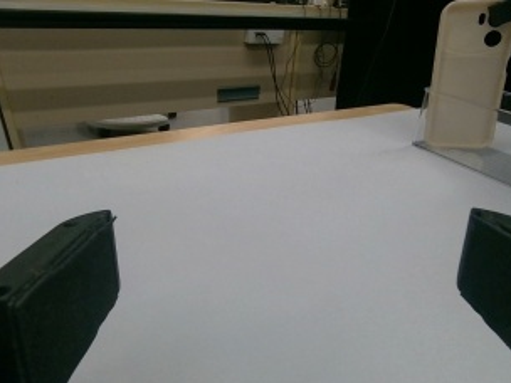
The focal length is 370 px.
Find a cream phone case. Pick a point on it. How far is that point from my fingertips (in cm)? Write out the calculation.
Where the fingertips would meet: pixel (278, 225), depth ≈ 11.4 cm
Cream phone case: pixel (473, 49), depth ≈ 43.5 cm
Forward = object depth - fingertip depth = 43.5 - 11.4 = 32.1 cm
Right of the fingertips ≈ 26.1 cm
Down from the fingertips ≈ -19.1 cm
Distance = sqrt(forward^2 + right^2 + down^2) = sqrt(32.1^2 + 26.1^2 + (-19.1)^2) = 45.6 cm
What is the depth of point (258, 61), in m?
1.595
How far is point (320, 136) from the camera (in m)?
0.489
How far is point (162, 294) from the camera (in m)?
0.224
